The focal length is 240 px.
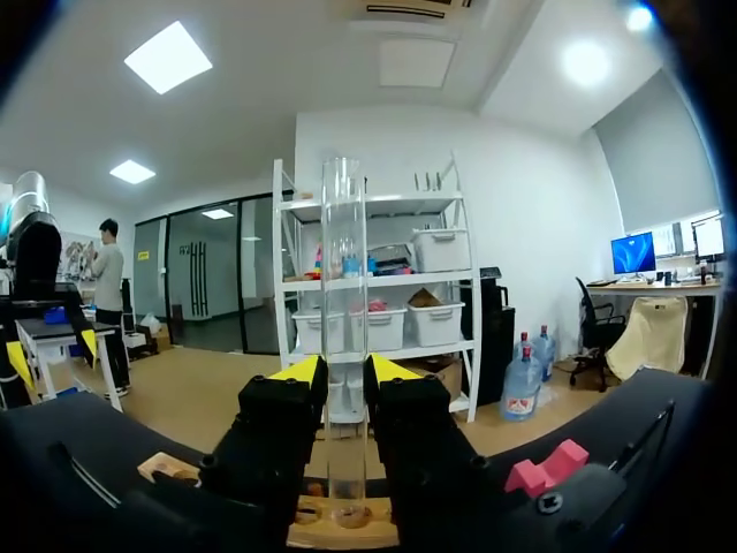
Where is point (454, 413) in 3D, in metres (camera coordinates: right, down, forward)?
(0.702, 1.003, 1.365)

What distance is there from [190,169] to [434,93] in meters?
3.34

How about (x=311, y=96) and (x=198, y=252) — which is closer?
(x=311, y=96)

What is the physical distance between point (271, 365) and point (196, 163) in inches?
115.22

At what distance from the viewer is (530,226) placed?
1.70m

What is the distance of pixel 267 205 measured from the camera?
10.662 feet

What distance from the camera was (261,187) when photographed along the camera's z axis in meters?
3.26

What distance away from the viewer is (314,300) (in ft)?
5.90

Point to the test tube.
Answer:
(343,300)

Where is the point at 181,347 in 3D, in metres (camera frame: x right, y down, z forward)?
(-2.806, 1.292, 3.109)

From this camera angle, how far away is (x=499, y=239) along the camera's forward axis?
1736mm

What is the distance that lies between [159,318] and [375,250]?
4.26m

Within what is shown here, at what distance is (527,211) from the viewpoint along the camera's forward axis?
1.70 m

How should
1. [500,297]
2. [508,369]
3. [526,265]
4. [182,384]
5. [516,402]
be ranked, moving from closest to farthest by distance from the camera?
1. [516,402]
2. [508,369]
3. [500,297]
4. [526,265]
5. [182,384]

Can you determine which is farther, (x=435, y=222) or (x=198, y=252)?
(x=198, y=252)

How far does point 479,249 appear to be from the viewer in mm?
1754

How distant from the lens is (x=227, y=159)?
2739mm

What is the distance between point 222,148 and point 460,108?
272.2 cm
